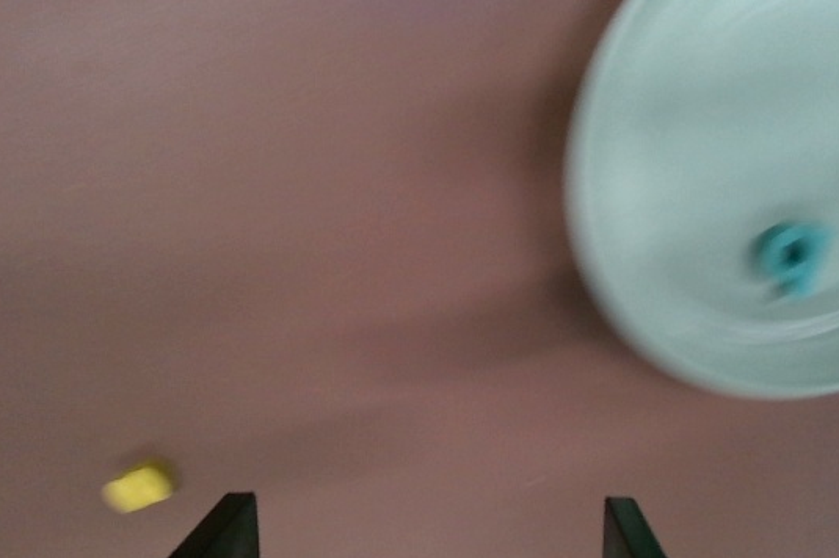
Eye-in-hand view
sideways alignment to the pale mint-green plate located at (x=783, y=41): right 0.12 meters
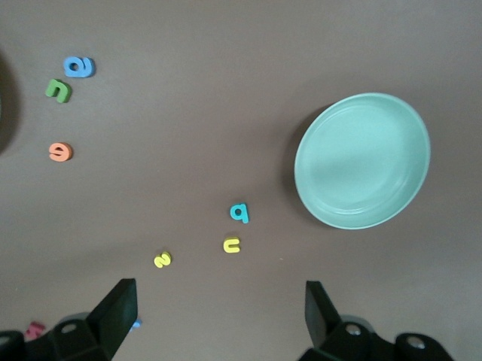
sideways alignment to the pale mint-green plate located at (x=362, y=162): right 0.19 meters
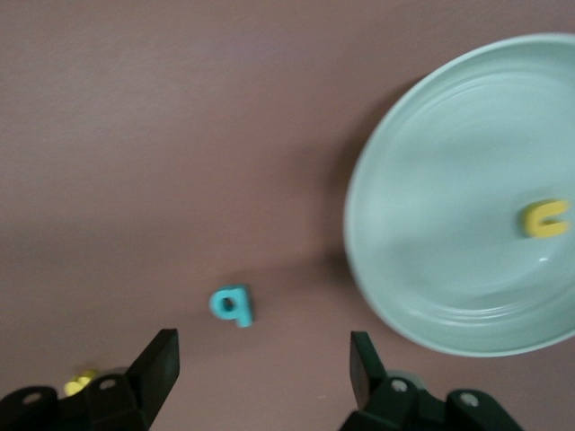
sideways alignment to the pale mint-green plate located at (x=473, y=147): right 0.13 meters
